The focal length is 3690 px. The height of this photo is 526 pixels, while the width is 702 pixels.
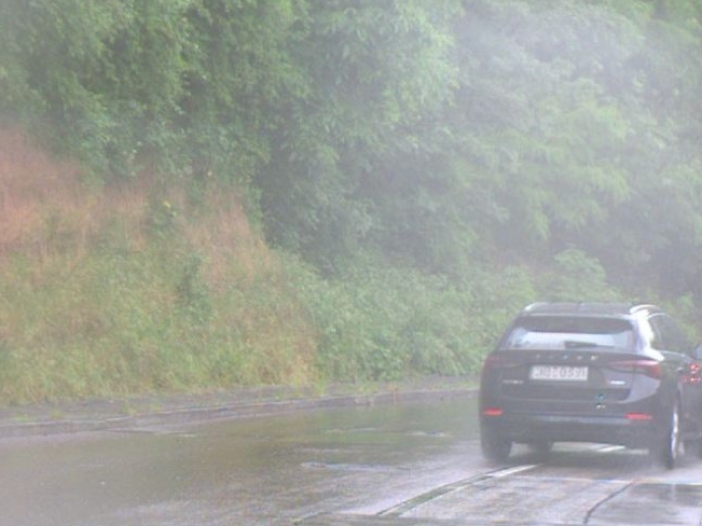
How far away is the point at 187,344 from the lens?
4496 cm

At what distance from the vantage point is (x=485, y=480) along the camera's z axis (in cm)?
2836

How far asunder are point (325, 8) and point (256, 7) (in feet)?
10.4

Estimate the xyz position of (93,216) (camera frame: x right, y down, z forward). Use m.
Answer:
(-3.05, -0.55, 43.73)

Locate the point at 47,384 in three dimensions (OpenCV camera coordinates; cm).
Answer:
(-327, 130, 3969)

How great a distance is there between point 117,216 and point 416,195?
1442cm

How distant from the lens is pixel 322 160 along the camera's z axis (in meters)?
53.2

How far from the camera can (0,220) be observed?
41.2 meters

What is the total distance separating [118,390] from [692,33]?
28.0m

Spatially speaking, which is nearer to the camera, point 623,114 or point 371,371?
point 371,371

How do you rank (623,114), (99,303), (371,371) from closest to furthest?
(99,303), (371,371), (623,114)

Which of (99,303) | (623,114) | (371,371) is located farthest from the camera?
(623,114)

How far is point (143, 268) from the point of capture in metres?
43.9

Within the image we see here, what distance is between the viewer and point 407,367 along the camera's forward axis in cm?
5311

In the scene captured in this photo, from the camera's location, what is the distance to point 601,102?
6476 cm

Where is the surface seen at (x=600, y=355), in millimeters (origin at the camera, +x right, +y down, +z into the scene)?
(2168, 803, 32410)

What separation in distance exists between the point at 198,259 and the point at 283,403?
14.5 ft

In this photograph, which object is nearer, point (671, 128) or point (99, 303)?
point (99, 303)

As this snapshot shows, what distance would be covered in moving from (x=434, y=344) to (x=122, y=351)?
12.3 meters

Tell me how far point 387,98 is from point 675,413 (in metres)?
21.4

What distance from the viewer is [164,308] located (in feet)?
145

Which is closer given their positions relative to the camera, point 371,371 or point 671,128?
point 371,371

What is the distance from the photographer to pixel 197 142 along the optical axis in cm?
4863
